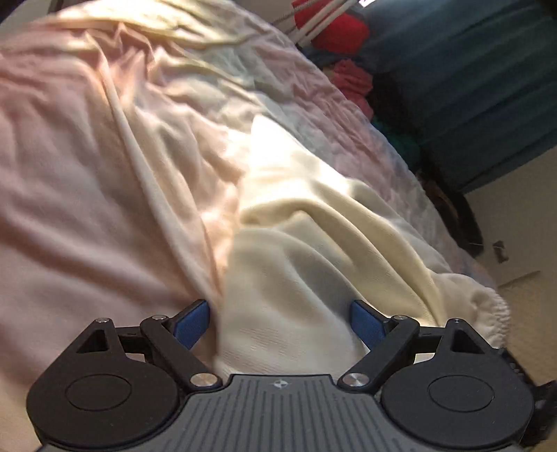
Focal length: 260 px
### please estimate depth for point [303, 98]
A: 83 centimetres
B: 43 centimetres
C: 22 centimetres
B

### Range to point [322, 64]?
A: 74 centimetres
B: 31 centimetres
C: 48 centimetres
D: 115 centimetres
D

### How far from point [457, 54] is point [322, 64]?
A: 193 centimetres
B: 89 centimetres
B

### Any idea how far point [154, 147] is from point [303, 98]?
A: 35 centimetres
B: 50 centimetres
C: 105 centimetres
D: 73 centimetres
A

### Check whether point [264, 44] lies at a greater depth than point [472, 97].
A: No
B: Yes
A

### closer to camera: point [457, 54] or point [452, 190]?
A: point [457, 54]
B: point [452, 190]
A

### What's the as-the-crow-flies distance from point [264, 44] to point [452, 190]?
A: 111 centimetres
B: 205 centimetres
C: 60 centimetres
D: 33 centimetres
B

### Tell me the distance from the camera to point [154, 147].
A: 25 centimetres
B: 17 centimetres
B

